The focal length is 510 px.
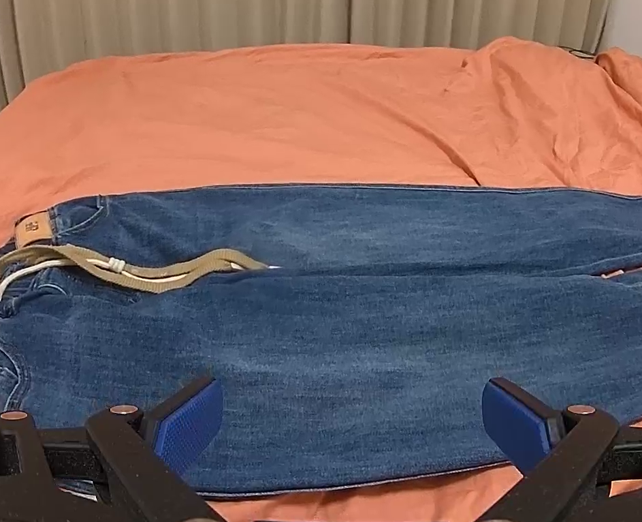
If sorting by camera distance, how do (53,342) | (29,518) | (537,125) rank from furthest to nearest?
(537,125) → (53,342) → (29,518)

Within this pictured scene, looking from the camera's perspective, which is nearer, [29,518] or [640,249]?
[29,518]

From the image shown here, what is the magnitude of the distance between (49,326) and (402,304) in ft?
0.973

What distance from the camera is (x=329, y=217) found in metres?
0.591

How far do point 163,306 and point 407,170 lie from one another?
420 mm

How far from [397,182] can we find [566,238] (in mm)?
230

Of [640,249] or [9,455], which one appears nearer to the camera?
[9,455]

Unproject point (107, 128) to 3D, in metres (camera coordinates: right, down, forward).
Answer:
(-0.335, -0.206, 0.735)

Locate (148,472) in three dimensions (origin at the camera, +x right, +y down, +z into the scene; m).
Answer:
(-0.029, 0.035, 0.077)

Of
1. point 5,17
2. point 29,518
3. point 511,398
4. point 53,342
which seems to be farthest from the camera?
point 5,17

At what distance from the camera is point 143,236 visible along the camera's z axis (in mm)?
526

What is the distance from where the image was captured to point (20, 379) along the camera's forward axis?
0.330 metres

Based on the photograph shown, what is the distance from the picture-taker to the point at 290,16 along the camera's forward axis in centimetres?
156.5

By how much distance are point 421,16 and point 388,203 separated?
123.6 cm

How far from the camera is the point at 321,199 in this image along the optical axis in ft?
2.023

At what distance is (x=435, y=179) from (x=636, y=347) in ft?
1.172

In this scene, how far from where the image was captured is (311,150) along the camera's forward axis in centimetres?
72.0

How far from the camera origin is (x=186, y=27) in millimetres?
1557

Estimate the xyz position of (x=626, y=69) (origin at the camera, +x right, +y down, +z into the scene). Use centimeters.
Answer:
(73.7, -47.2, 102.4)

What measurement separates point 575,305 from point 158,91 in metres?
0.790

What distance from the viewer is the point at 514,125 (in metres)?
0.856

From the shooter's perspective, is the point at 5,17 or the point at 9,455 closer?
the point at 9,455

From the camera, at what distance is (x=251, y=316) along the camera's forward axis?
41.1 centimetres
